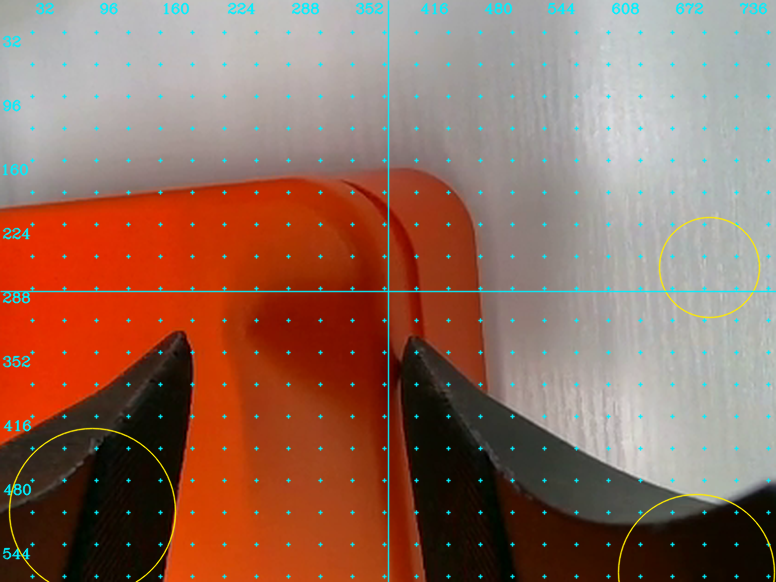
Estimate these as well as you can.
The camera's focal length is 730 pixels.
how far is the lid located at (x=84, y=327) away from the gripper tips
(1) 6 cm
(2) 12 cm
1
